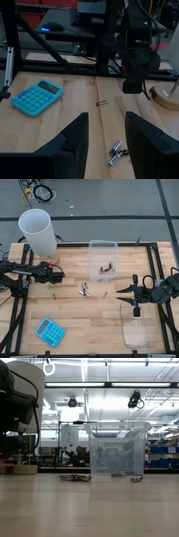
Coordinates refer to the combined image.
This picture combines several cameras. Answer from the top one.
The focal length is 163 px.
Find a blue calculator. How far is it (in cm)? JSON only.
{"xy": [37, 97], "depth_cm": 53.8}
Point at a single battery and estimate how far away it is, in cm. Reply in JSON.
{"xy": [100, 103], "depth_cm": 57.5}
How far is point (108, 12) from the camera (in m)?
0.58
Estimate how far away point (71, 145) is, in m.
0.06
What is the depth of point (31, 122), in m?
0.48
